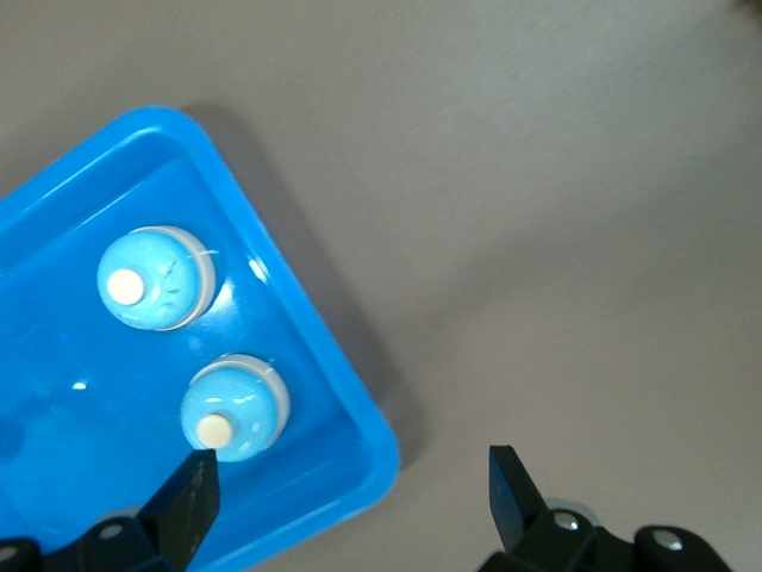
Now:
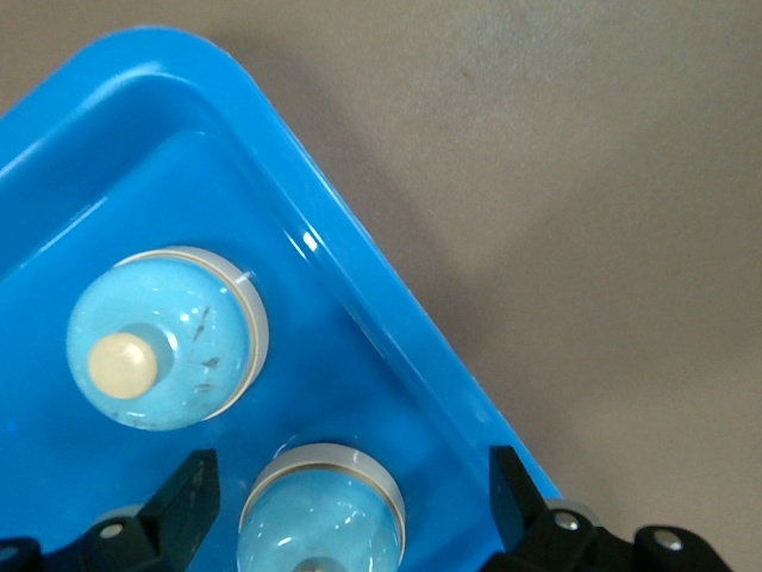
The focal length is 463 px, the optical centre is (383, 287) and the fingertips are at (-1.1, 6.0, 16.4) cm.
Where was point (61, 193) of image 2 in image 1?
[101, 189]
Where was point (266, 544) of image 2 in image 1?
[198, 399]
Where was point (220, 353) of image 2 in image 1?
[180, 287]
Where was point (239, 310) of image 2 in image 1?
[196, 266]
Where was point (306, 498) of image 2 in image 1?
[226, 380]
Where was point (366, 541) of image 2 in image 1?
[256, 410]
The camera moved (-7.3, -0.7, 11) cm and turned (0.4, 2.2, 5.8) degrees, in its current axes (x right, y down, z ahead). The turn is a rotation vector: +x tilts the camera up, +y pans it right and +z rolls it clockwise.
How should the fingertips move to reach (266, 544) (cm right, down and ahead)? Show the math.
In image 1: (198, 399)
Lens distortion: small
With the camera's turn undone = (198, 399) rotated by (-0.4, -2.2, -5.8) degrees = (189, 424)
Shift in y = 424 - 544 = -120 px
Pixels from centre = 424 - 287 = 137 px
Depth = (focal length * move down - pixels from centre * move ahead) / shift = (463 * (-0.7) - 137 * 11) / (-120) = (-324.1 - 1507) / (-120) = -1831.1 / (-120) = 15.3 cm
Right of the camera = (x - centre x) * depth / focal length = (266 - 383) * 15.3 / 463 = -3.9 cm
Down from the camera = (y - centre y) * depth / focal length = (544 - 287) * 15.3 / 463 = 8.5 cm
Offset = (right, down, depth) - fingertips = (-3.9, 8.5, 15.3) - (-1.1, 6.0, 16.4) = (-2.8, 2.5, -1.1) cm
Between the fingers? no
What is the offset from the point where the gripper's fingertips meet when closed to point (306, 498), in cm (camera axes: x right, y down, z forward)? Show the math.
In image 1: (226, 380)
Lens distortion: small
With the camera's turn undone = (226, 380) rotated by (-0.4, -2.2, -5.8) degrees = (216, 401)
Shift in y = 401 - 498 = -97 px
Pixels from centre = 401 - 287 = 114 px
Depth = (focal length * move down - pixels from centre * move ahead) / shift = (463 * (-0.7) - 114 * 11) / (-97) = (-324.1 - 1254) / (-97) = -1578.1 / (-97) = 16.3 cm
Right of the camera = (x - centre x) * depth / focal length = (306 - 383) * 16.3 / 463 = -2.7 cm
Down from the camera = (y - centre y) * depth / focal length = (498 - 287) * 16.3 / 463 = 7.4 cm
Offset = (right, down, depth) - fingertips = (-2.7, 7.4, 16.3) - (-1.1, 6.0, 16.4) = (-1.6, 1.4, -0.1) cm
Between the fingers? maybe
